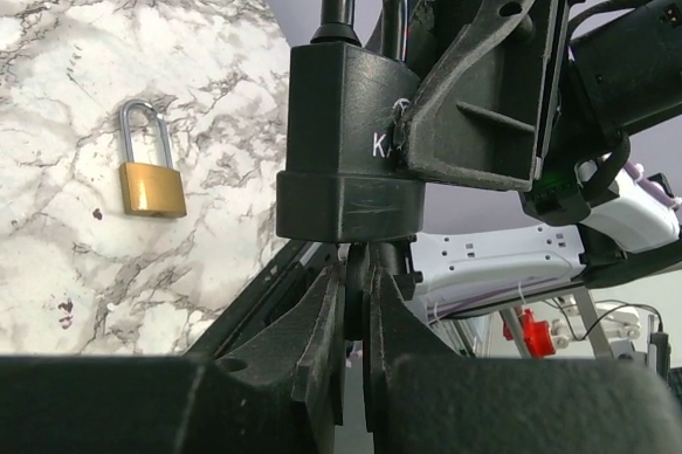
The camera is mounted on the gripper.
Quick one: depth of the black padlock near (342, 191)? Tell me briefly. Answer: The estimated depth of the black padlock near (342, 191) from the camera is 10.7 cm.
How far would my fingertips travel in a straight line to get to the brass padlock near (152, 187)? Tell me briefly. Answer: The brass padlock near (152, 187) lies roughly 32.5 cm from the fingertips.
